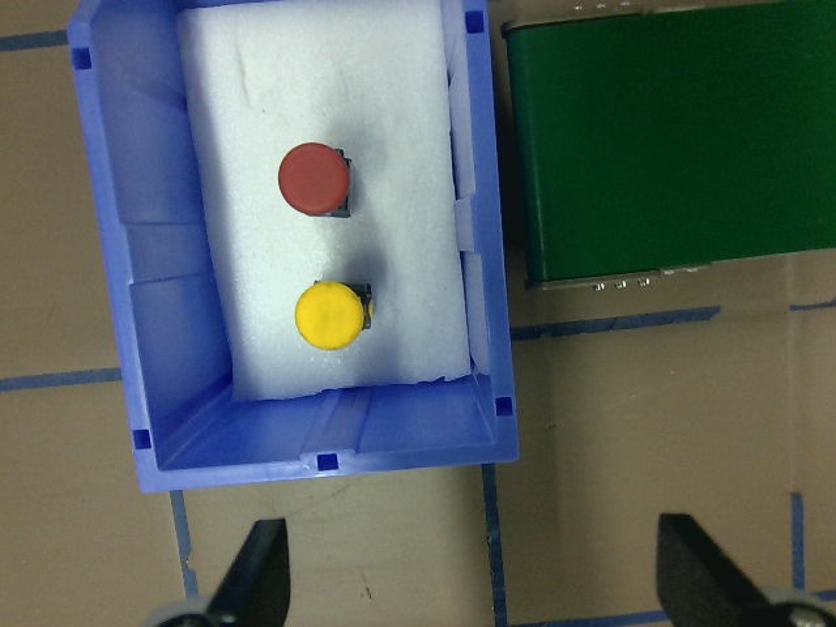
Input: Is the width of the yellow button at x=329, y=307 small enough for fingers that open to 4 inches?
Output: Yes.
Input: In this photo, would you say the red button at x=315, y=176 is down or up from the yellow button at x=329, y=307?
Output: Up.
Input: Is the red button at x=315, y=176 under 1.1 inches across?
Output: No.
